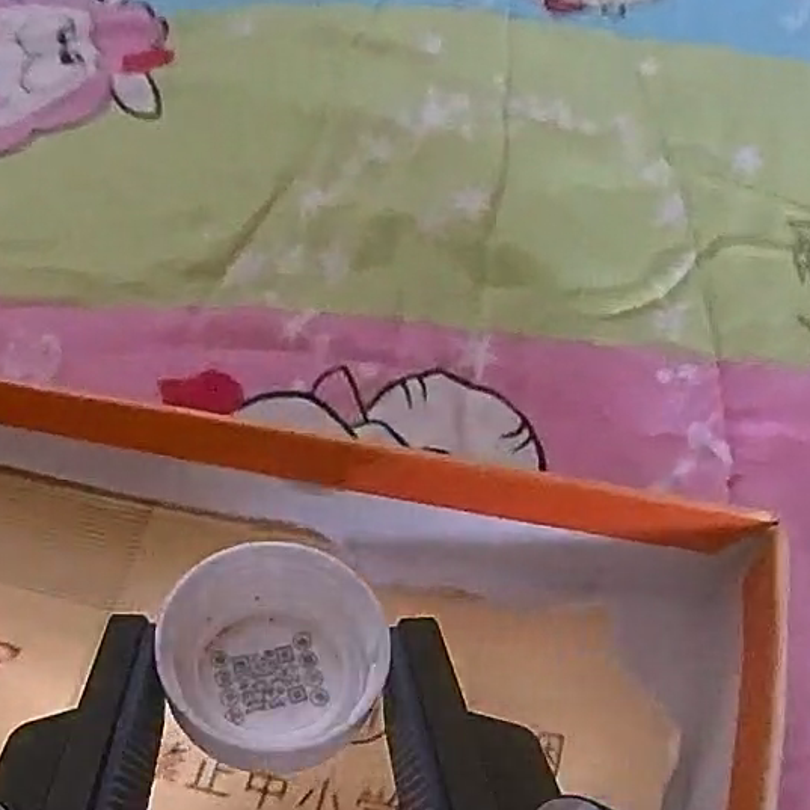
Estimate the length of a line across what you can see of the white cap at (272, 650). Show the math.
Actual size ≈ 3.1 cm
Edges: (272, 542), (272, 771)
Apparent size = 771 − 542 = 229 px
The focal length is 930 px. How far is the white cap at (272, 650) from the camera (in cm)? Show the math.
Distance from the camera = focal length × actual size ÷ apparent size = 930 × 3.1 ÷ 229 = 12.6 cm
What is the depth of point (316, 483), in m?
0.157
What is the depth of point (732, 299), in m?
0.197
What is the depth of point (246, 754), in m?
0.115
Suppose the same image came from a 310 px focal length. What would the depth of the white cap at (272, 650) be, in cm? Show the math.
Distance from the camera = focal length × actual size ÷ apparent size = 310 × 3.1 ÷ 229 = 4.2 cm
